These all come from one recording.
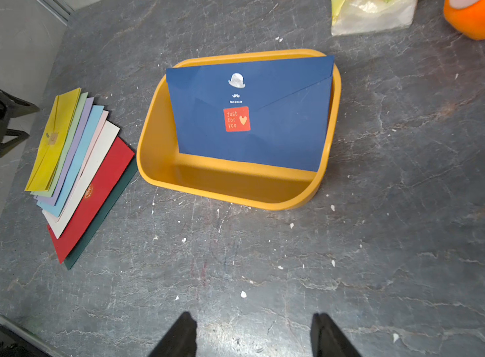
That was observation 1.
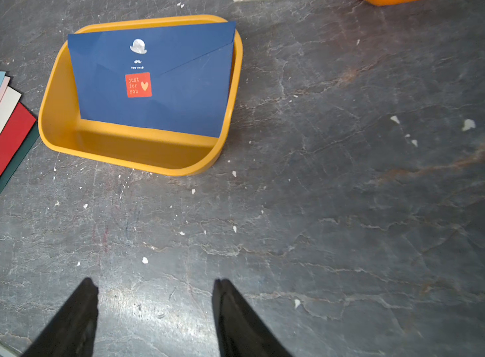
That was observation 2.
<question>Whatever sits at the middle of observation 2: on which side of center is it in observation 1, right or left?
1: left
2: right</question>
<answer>2</answer>
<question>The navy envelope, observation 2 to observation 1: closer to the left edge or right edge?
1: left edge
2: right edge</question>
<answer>2</answer>
